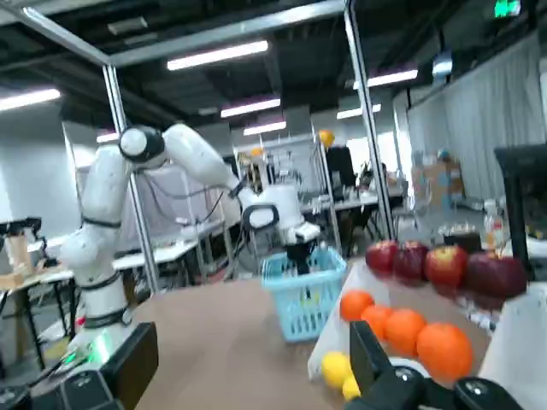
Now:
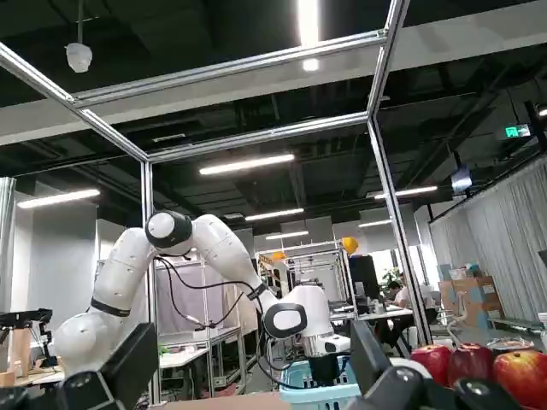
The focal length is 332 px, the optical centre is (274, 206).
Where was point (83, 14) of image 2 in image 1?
out of view
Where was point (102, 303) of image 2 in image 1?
[94, 220]
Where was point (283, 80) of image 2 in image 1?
out of view
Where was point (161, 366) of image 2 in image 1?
[156, 261]
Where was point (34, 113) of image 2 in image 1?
out of view
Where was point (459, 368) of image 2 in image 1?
[401, 260]
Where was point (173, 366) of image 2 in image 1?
[167, 261]
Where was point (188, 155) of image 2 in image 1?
[153, 56]
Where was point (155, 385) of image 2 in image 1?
[153, 277]
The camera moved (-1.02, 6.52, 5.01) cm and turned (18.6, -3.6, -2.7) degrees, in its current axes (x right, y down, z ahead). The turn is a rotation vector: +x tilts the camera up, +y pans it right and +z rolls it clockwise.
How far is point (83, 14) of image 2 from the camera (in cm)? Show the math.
Same point in image 1: out of view, so can't triangulate
Depth by eye ≈ 241.2 cm
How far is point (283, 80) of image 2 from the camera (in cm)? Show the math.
Same point in image 1: out of view, so can't triangulate
Depth by eye ≈ 270.1 cm
